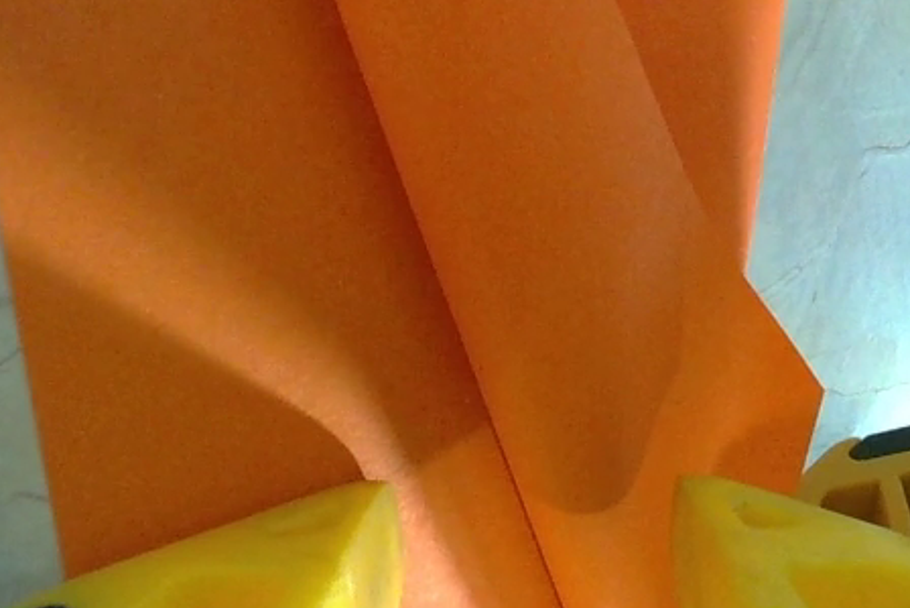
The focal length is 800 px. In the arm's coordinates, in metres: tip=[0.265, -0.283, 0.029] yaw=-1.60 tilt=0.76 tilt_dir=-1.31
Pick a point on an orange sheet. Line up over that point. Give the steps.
Orange sheet: at (240, 338)
Going straight down, the gripper lands at: (472, 481)
Gap right in the image ≈ -0.027 m
Gap up in the image ≈ 0.027 m
Image right, in the arm's axes = (cos(yaw), sin(yaw)) = (cos(-1.60), sin(-1.60)) = (-0.029, -1.000)
Image up, in the arm's axes = (-sin(yaw), cos(yaw)) = (1.000, -0.029)
Move = gap right * image right + gap up * image up = -0.027 * (-0.029, -1.000) + 0.027 * (1.000, -0.029) = (0.028, 0.026) m
New position = tip + move = (0.265, -0.283) + (0.028, 0.026) = (0.293, -0.257) m
Distance to move = sqrt(0.028^2 + 0.026^2) = 0.038 m
Lined up already (within 0.02 m)? 0.038 >= 0.02, so no
